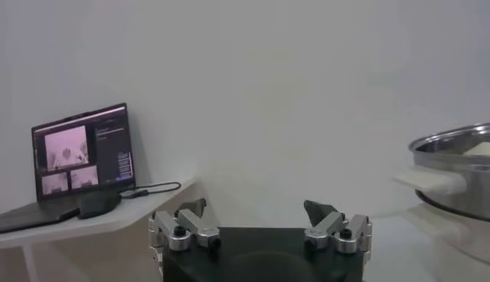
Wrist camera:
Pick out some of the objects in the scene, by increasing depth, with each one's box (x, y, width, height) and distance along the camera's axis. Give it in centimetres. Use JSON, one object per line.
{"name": "metal pot", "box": [395, 123, 95, 98], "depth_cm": 30.6}
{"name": "black cable", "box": [121, 182, 60, 17], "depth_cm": 59.6}
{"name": "black laptop", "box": [0, 103, 136, 130], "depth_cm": 78.9}

